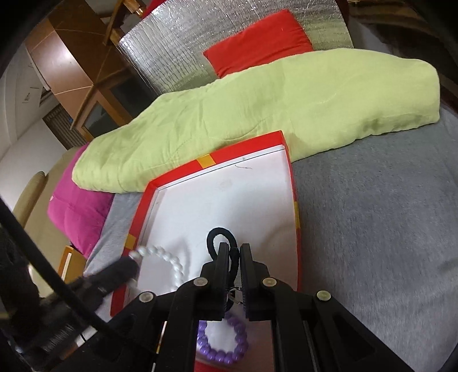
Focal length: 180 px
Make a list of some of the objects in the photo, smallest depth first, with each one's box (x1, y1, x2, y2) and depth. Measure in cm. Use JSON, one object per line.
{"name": "light green blanket", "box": [73, 49, 439, 193], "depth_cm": 18.1}
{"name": "red and white box", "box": [111, 131, 301, 371], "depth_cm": 21.7}

